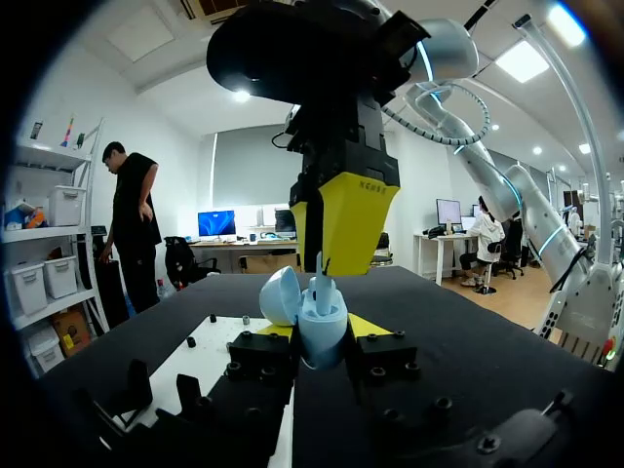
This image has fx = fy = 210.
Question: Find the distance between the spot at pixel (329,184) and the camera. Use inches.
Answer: roughly 3.0 inches

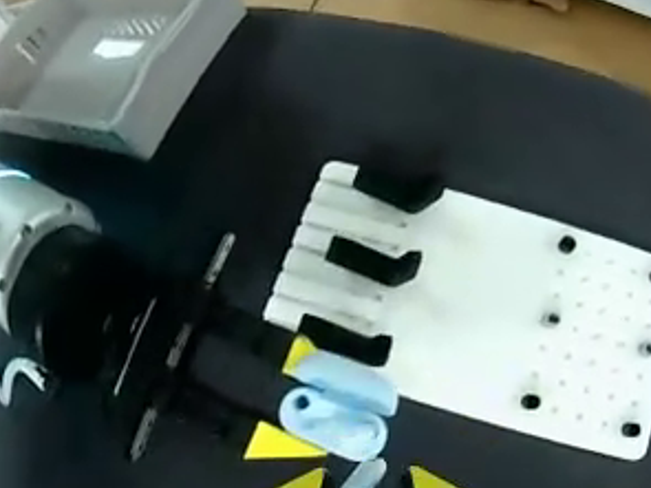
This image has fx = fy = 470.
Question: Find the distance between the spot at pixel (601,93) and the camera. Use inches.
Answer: roughly 14.5 inches

